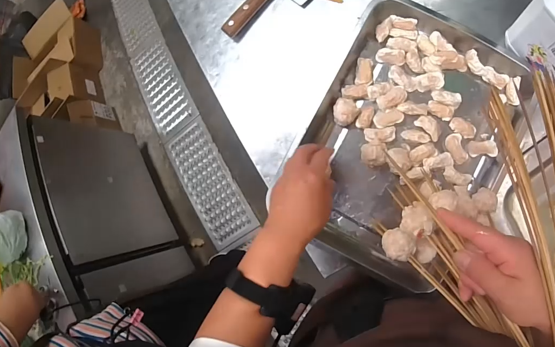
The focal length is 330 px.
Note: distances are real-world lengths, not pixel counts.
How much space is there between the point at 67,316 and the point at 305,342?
0.703m

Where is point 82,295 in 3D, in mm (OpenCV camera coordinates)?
(-602, 349, 824)

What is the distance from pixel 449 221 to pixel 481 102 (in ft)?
0.964

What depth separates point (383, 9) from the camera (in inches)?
18.31

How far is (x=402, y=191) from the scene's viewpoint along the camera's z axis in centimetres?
47.8

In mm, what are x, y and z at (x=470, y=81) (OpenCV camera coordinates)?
(299, -151, 448)

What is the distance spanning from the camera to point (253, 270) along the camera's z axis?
1.168ft

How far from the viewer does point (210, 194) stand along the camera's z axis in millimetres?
1574

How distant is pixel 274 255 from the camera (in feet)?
1.171

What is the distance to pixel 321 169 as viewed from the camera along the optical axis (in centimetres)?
41.3

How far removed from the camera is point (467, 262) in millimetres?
241

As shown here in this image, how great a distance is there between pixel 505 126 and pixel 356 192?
0.314 meters

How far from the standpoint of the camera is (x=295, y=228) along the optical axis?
0.370 metres

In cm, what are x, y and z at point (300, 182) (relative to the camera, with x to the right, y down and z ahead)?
(2.7, 1.1, 39.1)

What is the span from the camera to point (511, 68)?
41.3 cm
